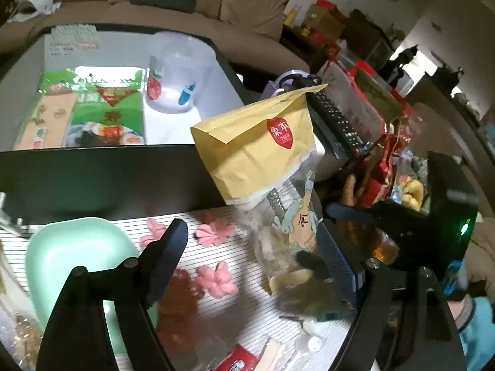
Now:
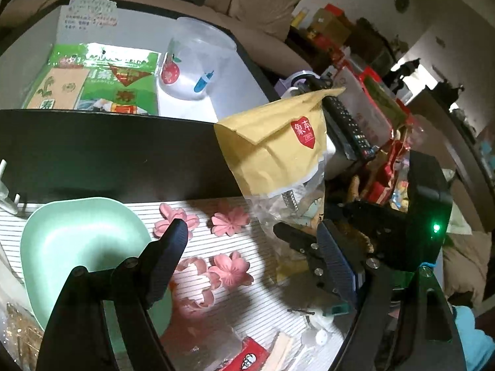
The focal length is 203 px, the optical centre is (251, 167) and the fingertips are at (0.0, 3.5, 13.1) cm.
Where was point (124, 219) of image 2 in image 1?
[114, 236]
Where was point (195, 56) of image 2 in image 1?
[174, 70]
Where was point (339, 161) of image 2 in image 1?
[330, 161]
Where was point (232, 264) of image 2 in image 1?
[216, 274]
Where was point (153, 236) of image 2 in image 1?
[139, 250]
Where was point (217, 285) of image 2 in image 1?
[202, 295]
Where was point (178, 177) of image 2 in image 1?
[164, 193]
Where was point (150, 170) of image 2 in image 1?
[137, 188]
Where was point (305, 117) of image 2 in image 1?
[281, 118]
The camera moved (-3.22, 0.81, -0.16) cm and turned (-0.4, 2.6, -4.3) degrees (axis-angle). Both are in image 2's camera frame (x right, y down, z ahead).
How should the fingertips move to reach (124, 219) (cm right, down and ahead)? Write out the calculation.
Same point in image 1: (114, 236)
Lens distortion: too large to triangulate
Depth by eye ≈ 14.8 cm
Right of the camera ≈ -11.1 cm
Down from the camera ≈ 4.6 cm
From the fingertips = (right, down, depth) − fingertips = (-11.1, 4.6, 14.8) − (0.0, 3.5, 13.1) = (-11.1, 1.1, 1.7) cm
If I closed now, would that point be between the fingertips? no
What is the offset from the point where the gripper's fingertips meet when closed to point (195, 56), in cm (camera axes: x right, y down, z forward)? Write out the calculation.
Same point in image 1: (174, 70)
Lens distortion: too large to triangulate
Depth by eye ≈ 25.1 cm
Right of the camera ≈ -8.0 cm
Down from the camera ≈ -15.9 cm
From the fingertips = (right, down, depth) − fingertips = (-8.0, -15.9, 25.1) − (0.0, 3.5, 13.1) = (-8.0, -19.4, 12.0) cm
If I closed now, would that point be between the fingertips? no
